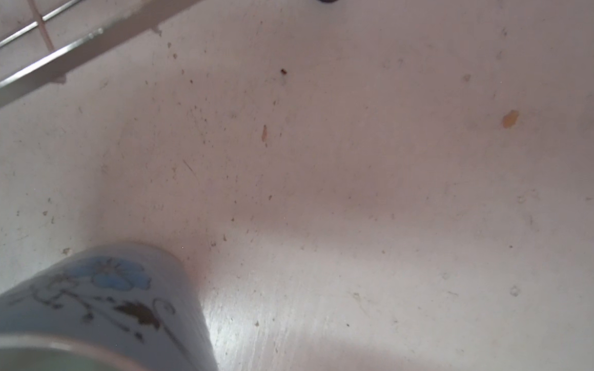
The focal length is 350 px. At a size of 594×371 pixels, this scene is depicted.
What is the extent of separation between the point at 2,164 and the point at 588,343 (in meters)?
0.30

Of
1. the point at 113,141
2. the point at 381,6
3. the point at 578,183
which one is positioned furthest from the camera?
the point at 578,183

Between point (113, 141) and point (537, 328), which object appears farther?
point (537, 328)

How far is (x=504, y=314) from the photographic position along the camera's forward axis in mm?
195

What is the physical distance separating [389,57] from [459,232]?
84mm

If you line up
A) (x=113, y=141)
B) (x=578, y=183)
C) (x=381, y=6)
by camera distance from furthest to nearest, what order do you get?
(x=578, y=183), (x=381, y=6), (x=113, y=141)

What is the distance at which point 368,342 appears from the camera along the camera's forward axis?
183 millimetres

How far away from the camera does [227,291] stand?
16.6 centimetres

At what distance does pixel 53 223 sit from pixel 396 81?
0.572ft

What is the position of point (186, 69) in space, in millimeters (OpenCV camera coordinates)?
(-52, -50, 154)

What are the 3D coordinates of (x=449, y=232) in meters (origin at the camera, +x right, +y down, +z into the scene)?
(0.069, 0.022, 0.186)

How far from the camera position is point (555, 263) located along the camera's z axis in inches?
7.75

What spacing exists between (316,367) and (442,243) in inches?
3.30

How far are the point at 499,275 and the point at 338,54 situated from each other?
12.6 cm

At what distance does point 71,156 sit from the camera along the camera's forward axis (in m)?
0.15

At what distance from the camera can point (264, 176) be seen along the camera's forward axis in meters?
0.17

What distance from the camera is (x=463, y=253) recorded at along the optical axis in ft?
0.62

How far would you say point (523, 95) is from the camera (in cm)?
18.6

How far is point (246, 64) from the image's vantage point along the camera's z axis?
160 millimetres

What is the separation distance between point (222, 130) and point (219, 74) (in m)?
0.02

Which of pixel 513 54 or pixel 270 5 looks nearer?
pixel 270 5

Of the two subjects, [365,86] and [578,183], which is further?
[578,183]

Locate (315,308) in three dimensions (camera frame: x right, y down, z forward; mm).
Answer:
(8, 58, 176)
